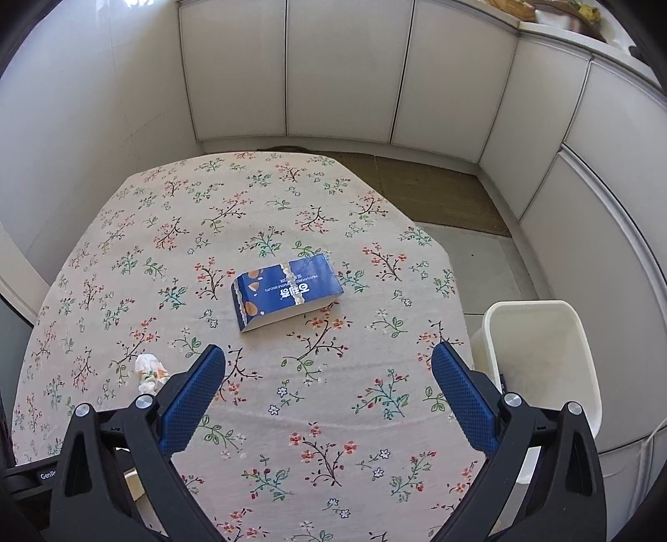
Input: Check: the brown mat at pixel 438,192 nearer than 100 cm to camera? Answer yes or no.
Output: Yes.
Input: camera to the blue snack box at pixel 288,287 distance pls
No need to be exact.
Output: Roughly 25 cm.
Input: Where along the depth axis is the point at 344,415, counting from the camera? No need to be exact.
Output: Roughly 19 cm.
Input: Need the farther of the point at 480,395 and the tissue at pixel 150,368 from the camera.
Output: The tissue at pixel 150,368.
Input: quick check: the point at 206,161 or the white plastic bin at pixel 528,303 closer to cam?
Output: The white plastic bin at pixel 528,303.
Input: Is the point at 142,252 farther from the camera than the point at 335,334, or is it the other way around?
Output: The point at 142,252.
